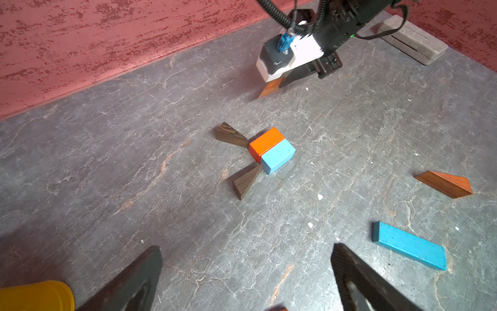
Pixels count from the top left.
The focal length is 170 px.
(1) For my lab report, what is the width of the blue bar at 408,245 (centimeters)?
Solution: I'd say 3.3 cm.
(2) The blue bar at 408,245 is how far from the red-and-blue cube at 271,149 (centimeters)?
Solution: Best guess: 24.0 cm.
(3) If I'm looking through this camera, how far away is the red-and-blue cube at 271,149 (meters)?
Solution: Somewhere near 0.304 m.
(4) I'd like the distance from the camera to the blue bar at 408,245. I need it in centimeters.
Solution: Depth: 25.4 cm.
